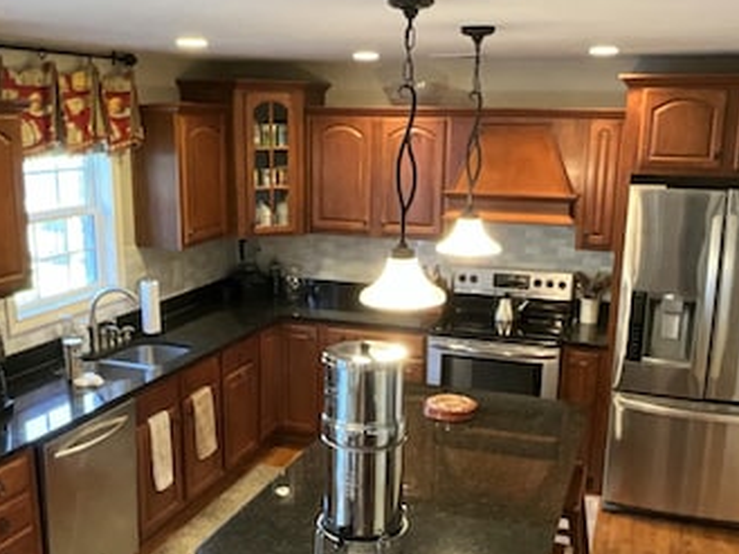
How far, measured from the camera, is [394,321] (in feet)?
16.3

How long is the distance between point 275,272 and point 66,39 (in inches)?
92.4

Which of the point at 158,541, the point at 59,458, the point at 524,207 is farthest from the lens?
the point at 524,207

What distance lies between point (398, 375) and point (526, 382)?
2335mm

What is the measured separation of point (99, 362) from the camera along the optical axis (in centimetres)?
417

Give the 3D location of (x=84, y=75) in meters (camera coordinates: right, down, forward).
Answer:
(-1.36, -0.95, 4.02)

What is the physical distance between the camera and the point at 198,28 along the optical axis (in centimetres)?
312

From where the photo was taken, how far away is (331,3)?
240cm

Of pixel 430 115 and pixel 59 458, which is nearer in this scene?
pixel 59 458

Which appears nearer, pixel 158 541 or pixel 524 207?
pixel 158 541

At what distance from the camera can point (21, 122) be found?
3.47m

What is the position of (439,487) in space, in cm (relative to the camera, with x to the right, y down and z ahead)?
(24, 73, 286)

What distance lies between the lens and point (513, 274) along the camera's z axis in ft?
16.6

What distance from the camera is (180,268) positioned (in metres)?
5.10

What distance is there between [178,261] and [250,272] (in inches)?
25.5

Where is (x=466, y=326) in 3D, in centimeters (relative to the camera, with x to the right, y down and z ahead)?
(56, 29, 493)

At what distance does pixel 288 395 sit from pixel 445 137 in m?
1.82

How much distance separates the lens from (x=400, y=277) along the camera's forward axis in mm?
2580

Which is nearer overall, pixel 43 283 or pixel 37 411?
pixel 37 411

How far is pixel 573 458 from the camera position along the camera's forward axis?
3.12m

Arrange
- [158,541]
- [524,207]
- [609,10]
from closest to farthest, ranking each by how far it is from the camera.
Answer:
[609,10]
[158,541]
[524,207]

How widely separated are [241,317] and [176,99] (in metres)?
1.34

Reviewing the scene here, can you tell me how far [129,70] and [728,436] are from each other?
357 cm
